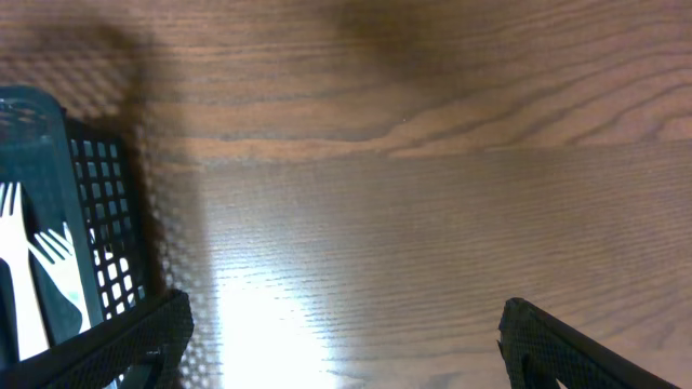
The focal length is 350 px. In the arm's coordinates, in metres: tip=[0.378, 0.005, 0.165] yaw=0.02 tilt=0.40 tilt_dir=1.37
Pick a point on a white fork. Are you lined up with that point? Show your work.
White fork: at (32, 339)
Going straight down, the gripper lands at: (323, 228)
Gap right in the picture ≈ -0.209 m
Gap up in the picture ≈ -0.080 m
Picture right, in the arm's axes = (cos(yaw), sin(yaw)) = (cos(0.02), sin(0.02)) = (1.000, 0.020)
Picture up, in the arm's axes = (-sin(yaw), cos(yaw)) = (-0.020, 1.000)
Move = gap right · picture right + gap up · picture up = -0.209 · (1.000, 0.020) + (-0.080) · (-0.020, 1.000) = (-0.207, -0.084) m
New position = tip + move = (0.378, 0.005) + (-0.207, -0.084) = (0.171, -0.079) m
Length of the move = √((-0.207)² + (-0.084)²) = 0.223 m
Lined up (within 0.02 m)? 0.223 ≥ 0.02, so no
